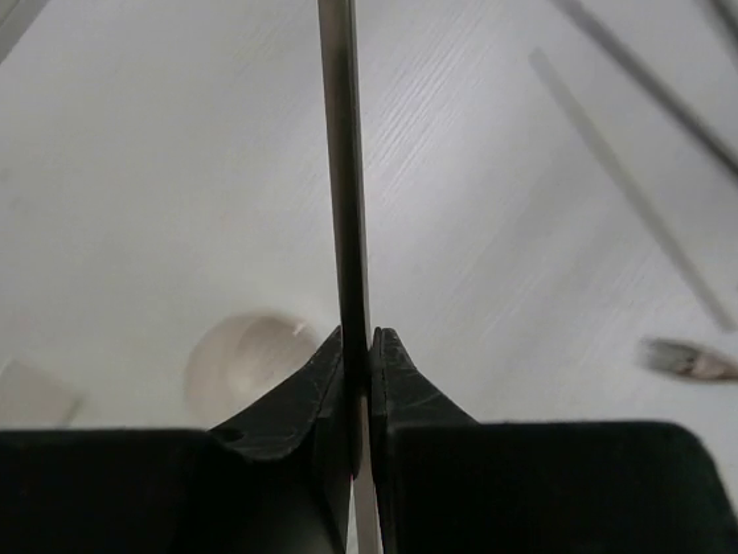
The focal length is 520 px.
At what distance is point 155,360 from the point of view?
1.105 ft

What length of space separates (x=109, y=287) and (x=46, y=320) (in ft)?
0.15

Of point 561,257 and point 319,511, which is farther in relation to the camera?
point 561,257

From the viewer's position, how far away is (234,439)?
0.232 feet

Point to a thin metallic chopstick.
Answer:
(337, 155)

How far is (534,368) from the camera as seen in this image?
342mm

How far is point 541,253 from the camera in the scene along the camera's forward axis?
345 mm

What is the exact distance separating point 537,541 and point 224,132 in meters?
0.35

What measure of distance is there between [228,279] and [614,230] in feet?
0.86

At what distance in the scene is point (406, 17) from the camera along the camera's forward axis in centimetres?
35.0

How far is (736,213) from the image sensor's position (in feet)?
1.15

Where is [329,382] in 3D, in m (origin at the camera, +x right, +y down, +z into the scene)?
(-0.007, 0.020, 0.099)

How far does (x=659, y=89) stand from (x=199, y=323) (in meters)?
0.35

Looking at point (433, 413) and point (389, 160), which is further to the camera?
point (389, 160)

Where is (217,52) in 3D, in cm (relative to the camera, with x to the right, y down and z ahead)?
(-10.1, -15.0, 34.7)

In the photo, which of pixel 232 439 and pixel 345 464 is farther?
pixel 345 464

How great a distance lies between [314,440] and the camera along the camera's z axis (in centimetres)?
7.1

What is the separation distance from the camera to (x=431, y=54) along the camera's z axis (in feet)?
1.15
